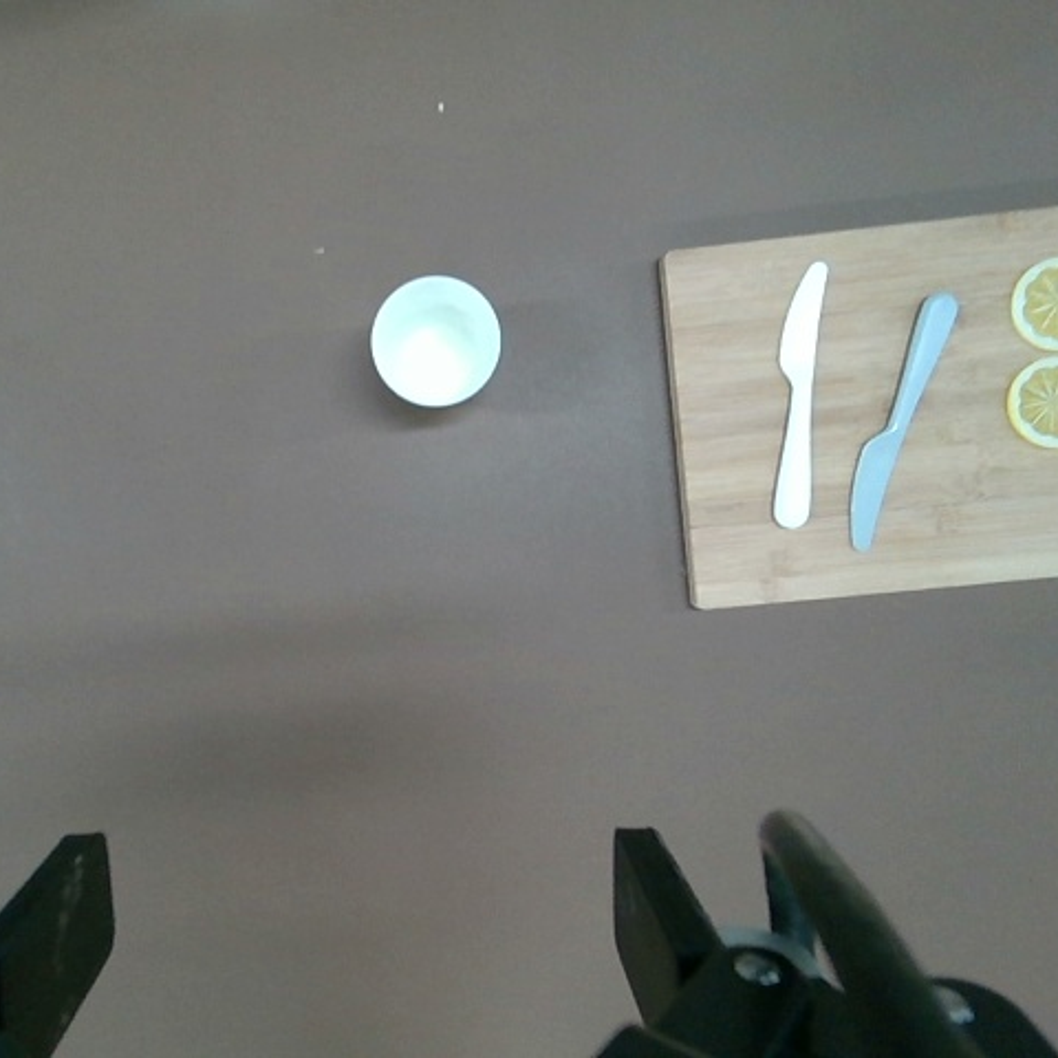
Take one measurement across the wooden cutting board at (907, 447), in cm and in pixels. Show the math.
True size ≈ 23.6 cm
Edge pixels: (887, 227), (920, 587)
Apparent size = √((920 − 887)² + (587 − 227)²) = 362 px
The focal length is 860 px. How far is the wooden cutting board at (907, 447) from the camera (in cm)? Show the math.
Distance from the camera = focal length × true size ÷ apparent size = 860 × 23.6 ÷ 362 = 56.1 cm
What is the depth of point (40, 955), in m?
0.121
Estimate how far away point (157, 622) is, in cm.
60.0
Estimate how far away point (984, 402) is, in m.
0.550
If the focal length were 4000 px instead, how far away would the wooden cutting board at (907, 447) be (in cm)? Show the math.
Distance from the camera = focal length × true size ÷ apparent size = 4000 × 23.6 ÷ 362 = 260.8 cm
